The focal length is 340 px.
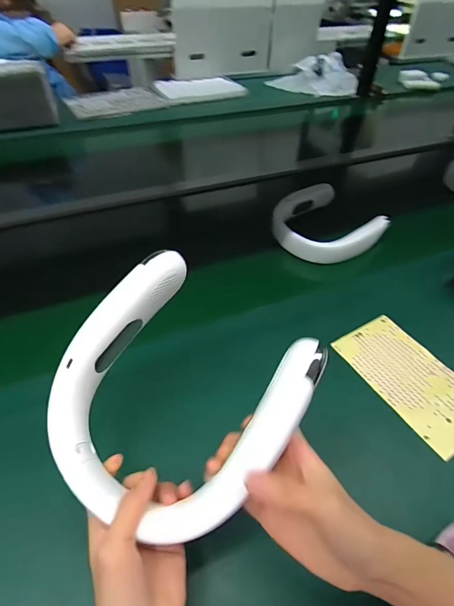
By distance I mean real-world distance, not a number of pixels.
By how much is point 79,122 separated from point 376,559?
1.30 m

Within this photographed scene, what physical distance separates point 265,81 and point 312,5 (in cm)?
32.1

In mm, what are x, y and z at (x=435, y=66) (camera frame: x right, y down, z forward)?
(1148, -1297, 1868)

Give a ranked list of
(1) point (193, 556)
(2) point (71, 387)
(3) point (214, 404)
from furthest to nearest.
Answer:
(3) point (214, 404)
(1) point (193, 556)
(2) point (71, 387)

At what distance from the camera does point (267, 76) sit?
1.50 metres

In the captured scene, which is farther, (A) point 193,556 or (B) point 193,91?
(B) point 193,91

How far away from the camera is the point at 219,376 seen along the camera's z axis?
0.55 metres

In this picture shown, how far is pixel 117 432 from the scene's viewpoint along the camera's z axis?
52.4 centimetres

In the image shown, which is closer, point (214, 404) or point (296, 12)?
point (214, 404)

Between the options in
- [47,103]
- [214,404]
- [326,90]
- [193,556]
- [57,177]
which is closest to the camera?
[193,556]

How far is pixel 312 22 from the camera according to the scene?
1438 millimetres

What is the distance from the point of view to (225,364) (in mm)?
551

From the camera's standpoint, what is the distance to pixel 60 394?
0.927ft

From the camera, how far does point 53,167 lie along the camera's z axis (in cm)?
117.0

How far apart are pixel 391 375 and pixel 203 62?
4.862ft

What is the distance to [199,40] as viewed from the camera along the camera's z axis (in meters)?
1.36

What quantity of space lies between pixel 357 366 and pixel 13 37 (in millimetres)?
1353

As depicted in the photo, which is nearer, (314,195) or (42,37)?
(314,195)

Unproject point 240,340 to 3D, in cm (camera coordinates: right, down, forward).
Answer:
(2.1, 6.1, 55.0)

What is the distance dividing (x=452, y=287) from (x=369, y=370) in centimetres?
27.2

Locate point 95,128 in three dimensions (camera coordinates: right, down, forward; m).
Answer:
(-0.432, -0.574, 1.118)

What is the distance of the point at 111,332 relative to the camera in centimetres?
30.0

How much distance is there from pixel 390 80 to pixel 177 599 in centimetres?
218.9
